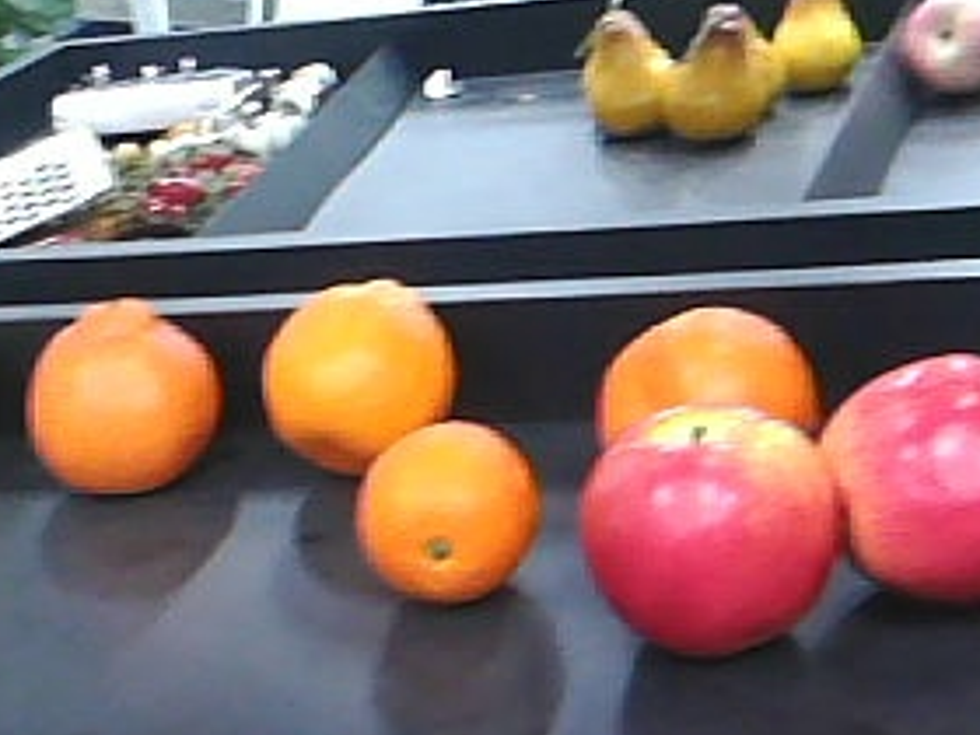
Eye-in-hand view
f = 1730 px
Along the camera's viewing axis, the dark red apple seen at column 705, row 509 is 0.620 m out.
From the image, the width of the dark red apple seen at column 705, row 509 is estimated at 0.093 m.
